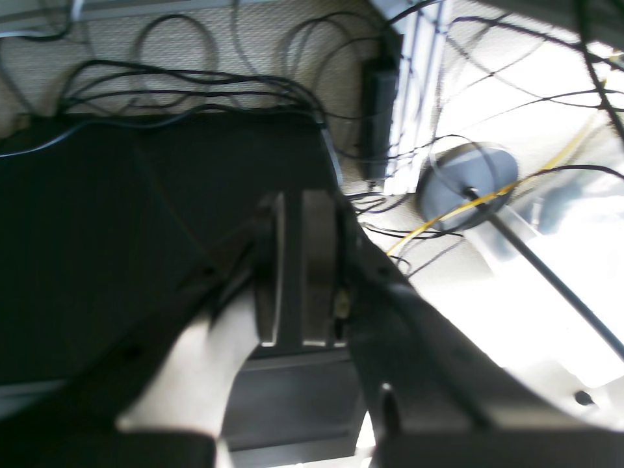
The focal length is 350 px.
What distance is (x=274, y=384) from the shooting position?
0.273 meters

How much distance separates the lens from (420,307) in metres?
0.072

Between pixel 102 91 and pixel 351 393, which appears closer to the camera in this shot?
pixel 351 393

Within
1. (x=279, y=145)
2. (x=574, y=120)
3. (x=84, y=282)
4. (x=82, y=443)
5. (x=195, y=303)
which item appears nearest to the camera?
(x=82, y=443)

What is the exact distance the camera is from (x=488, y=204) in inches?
31.94

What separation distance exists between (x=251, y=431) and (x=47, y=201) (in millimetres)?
322

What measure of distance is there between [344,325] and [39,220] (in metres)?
0.378

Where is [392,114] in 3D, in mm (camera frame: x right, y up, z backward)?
(141, 210, -626)

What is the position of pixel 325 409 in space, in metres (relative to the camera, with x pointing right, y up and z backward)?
(0.012, -0.154, -0.307)

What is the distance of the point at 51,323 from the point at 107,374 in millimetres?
263

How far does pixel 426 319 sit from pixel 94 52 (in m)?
0.665

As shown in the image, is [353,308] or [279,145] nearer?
[353,308]

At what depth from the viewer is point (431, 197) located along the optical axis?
0.782 m

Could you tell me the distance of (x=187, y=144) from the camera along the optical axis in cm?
50.0

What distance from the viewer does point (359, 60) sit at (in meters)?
0.595

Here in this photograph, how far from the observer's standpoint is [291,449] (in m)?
0.351

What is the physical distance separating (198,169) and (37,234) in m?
0.186

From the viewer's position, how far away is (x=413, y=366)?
67mm

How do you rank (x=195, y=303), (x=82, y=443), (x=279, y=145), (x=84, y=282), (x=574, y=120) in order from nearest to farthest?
1. (x=82, y=443)
2. (x=195, y=303)
3. (x=84, y=282)
4. (x=279, y=145)
5. (x=574, y=120)

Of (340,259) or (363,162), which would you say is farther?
(363,162)

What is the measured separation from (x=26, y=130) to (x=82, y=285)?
400 mm

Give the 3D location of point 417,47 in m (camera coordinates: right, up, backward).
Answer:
(0.168, 0.298, -0.569)

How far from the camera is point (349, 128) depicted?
0.661m
